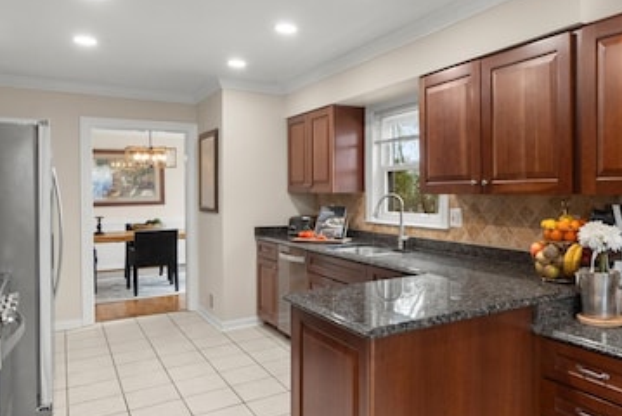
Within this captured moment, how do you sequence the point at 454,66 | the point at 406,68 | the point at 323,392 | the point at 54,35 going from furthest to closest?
the point at 54,35, the point at 406,68, the point at 454,66, the point at 323,392

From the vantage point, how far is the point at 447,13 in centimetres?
291

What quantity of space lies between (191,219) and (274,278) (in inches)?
68.8

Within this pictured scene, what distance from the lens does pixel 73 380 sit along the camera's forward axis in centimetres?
408

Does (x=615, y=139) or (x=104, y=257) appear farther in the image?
(x=104, y=257)

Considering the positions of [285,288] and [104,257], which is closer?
[285,288]

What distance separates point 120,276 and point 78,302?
3.51 metres

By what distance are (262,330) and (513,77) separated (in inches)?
144

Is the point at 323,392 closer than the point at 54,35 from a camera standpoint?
Yes

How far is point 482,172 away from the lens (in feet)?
8.80

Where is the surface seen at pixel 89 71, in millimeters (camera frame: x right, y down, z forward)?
(-2070, -1323, 5105)

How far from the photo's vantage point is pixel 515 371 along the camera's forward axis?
6.41 feet

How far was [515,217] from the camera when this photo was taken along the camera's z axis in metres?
2.97

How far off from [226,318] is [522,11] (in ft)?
13.3

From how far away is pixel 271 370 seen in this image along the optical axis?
3.98 m

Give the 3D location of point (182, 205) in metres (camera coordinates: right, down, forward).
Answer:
(-2.29, -0.06, 9.64)

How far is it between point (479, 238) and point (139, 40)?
3.01 meters

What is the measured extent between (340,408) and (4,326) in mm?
1809

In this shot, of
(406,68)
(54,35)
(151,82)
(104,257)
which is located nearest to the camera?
(406,68)

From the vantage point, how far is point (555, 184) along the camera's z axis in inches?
87.6

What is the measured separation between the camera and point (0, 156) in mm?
3239

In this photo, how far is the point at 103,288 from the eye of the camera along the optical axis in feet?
26.0

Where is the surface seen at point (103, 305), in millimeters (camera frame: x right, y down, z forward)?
(-2495, 1211, 6638)
